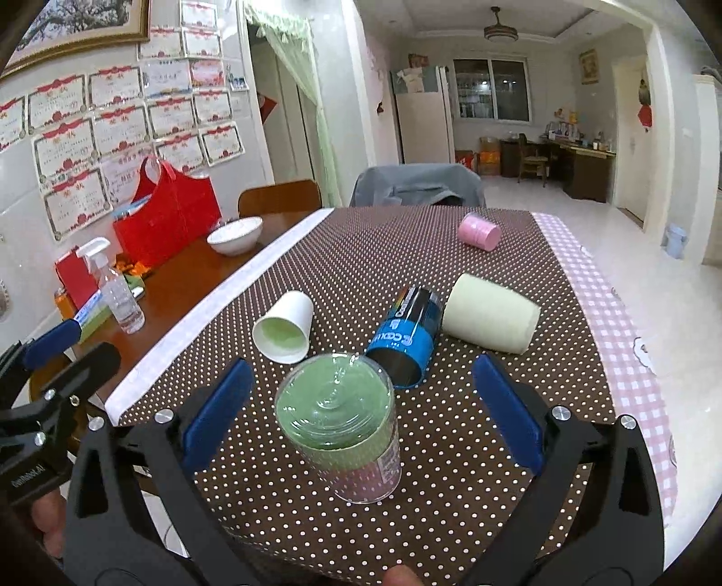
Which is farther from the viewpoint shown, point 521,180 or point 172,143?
point 521,180

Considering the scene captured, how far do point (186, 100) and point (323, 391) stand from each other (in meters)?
1.417

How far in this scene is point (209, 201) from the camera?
94.4cm

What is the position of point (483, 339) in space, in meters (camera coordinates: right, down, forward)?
(0.136, 0.068, 0.288)

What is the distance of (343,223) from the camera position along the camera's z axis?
74.4cm

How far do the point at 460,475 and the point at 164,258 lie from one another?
38.83 inches

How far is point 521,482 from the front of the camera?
0.532ft

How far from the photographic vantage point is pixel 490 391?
0.303 ft

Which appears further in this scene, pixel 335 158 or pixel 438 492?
pixel 335 158

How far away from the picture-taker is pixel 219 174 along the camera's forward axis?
3.965 ft

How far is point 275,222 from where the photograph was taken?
0.881 meters

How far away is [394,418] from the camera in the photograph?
5.47 inches

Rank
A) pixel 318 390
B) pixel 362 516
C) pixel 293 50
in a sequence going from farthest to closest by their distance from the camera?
pixel 293 50 → pixel 362 516 → pixel 318 390

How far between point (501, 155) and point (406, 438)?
4794mm

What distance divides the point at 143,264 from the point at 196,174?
563mm

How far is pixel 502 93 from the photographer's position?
3.535 meters

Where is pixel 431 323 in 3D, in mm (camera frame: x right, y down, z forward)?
(75, 48, 293)
